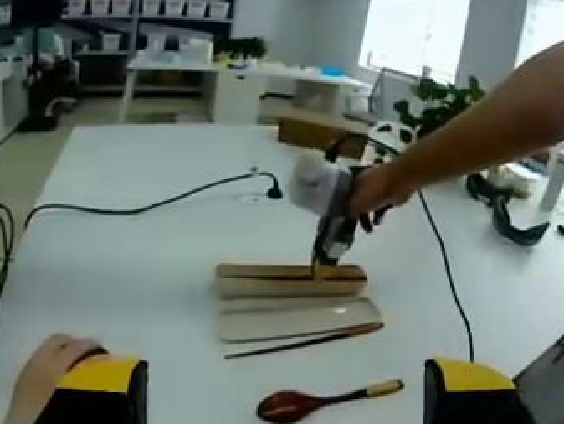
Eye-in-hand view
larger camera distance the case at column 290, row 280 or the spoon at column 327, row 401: The case
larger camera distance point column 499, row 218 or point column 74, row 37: Point column 74, row 37
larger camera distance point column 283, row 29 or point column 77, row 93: Point column 283, row 29
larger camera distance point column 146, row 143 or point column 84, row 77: Point column 84, row 77
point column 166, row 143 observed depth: 1042 mm
